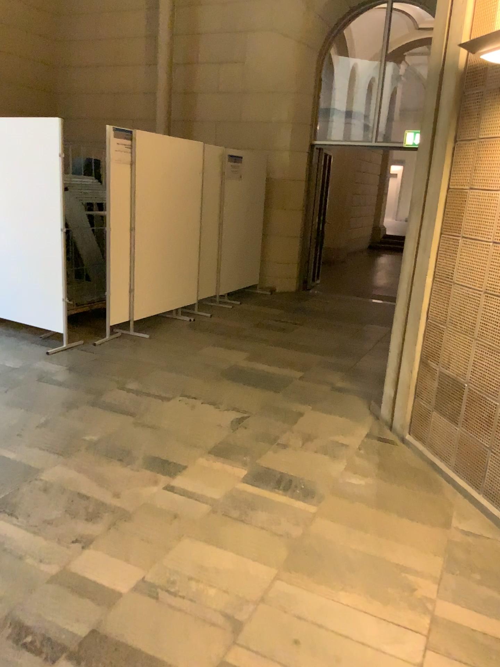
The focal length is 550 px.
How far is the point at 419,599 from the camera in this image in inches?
85.1

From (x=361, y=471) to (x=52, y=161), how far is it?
3.45 m

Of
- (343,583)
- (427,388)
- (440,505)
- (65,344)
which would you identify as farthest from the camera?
(65,344)

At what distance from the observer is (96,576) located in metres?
2.14

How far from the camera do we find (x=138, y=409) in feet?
12.2

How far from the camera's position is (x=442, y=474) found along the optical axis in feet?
10.2

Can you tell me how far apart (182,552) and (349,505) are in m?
0.90

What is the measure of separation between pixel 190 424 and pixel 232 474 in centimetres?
65

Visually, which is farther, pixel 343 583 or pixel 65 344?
pixel 65 344

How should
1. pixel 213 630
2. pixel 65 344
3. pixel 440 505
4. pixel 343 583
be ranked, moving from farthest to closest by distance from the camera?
pixel 65 344 → pixel 440 505 → pixel 343 583 → pixel 213 630

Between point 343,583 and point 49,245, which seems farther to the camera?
point 49,245

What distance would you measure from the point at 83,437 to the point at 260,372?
1.75 m

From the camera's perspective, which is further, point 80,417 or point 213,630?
point 80,417

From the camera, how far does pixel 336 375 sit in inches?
185

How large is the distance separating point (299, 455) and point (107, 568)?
1.37 meters

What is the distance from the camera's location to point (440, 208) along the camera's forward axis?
3.21 meters

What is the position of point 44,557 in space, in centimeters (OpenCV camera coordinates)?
(-82, 92, 221)

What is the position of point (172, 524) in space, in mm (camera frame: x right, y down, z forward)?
(-351, 898, 2518)

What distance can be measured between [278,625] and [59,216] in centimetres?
374

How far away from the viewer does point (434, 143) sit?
3191mm

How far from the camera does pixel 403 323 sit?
355 cm

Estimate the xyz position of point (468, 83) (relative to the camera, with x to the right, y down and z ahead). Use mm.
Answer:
(1160, -1281, 2924)

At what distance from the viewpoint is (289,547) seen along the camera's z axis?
95.1 inches
